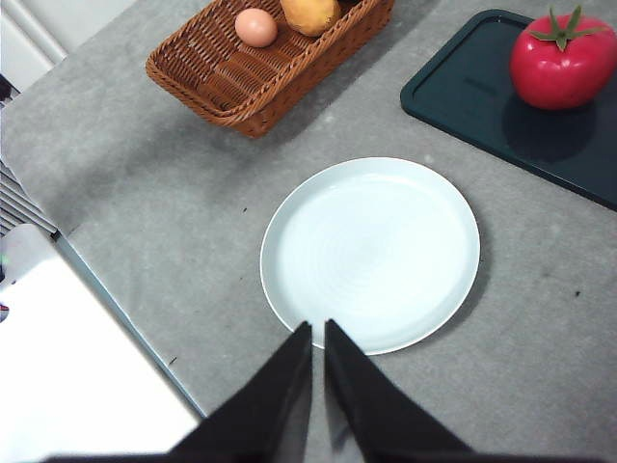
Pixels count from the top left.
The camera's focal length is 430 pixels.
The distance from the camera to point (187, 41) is 53.6 cm.
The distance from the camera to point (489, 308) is 33.2 cm.
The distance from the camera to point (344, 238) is 39.2 cm.
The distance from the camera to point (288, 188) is 44.6 cm.
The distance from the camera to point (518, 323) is 32.1 cm.
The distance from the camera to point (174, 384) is 38.0 cm.
